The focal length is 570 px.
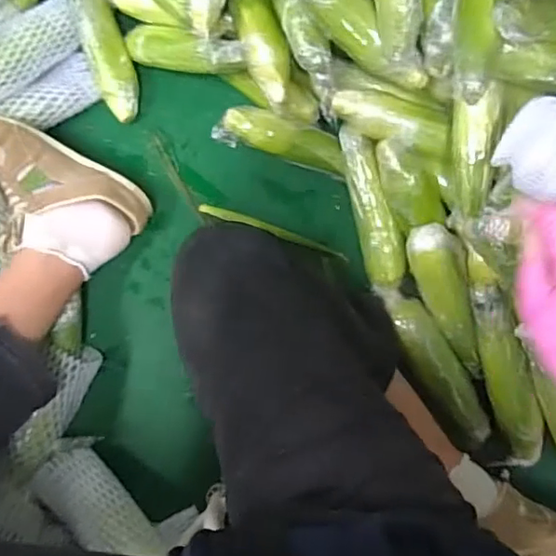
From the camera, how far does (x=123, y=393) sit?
74.5 centimetres

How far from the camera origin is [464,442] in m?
0.69

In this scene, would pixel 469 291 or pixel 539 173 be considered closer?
pixel 539 173

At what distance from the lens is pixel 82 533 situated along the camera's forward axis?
2.080 feet

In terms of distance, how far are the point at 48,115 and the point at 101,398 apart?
1.239 ft

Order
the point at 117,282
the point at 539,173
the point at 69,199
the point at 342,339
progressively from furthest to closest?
the point at 117,282, the point at 69,199, the point at 342,339, the point at 539,173

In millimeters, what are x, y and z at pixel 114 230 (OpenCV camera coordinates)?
(-205, -60, 716)

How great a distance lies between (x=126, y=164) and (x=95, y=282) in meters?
0.17

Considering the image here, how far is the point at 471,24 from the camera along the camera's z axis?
0.49m

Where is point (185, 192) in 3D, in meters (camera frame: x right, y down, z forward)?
(-0.124, -0.117, 0.771)

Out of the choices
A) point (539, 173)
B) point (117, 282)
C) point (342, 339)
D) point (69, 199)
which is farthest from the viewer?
point (117, 282)

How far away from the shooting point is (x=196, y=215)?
76.7 centimetres

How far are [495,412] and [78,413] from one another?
52.4cm

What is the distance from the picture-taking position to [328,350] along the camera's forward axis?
574 mm

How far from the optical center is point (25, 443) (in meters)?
0.69

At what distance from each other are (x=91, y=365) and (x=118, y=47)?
1.368 ft

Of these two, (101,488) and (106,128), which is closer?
(101,488)

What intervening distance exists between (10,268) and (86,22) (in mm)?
333

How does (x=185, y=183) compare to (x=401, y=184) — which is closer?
(x=401, y=184)

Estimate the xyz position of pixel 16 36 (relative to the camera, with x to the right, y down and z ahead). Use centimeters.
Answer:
(-33.5, -31.0, 73.3)

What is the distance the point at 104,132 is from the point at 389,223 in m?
0.41

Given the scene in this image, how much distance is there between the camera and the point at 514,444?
691 mm

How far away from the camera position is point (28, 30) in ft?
2.42
